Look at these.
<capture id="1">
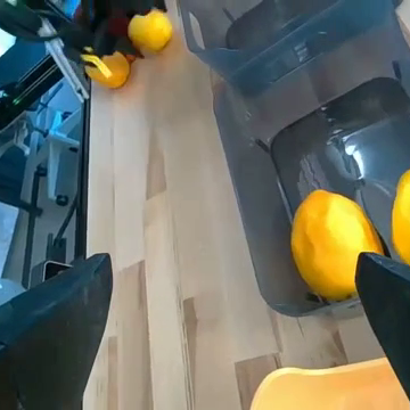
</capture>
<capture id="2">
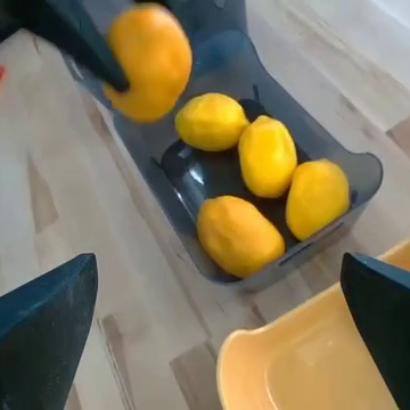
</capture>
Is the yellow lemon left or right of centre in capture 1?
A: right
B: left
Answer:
A
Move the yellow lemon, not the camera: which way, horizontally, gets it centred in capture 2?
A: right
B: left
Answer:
B
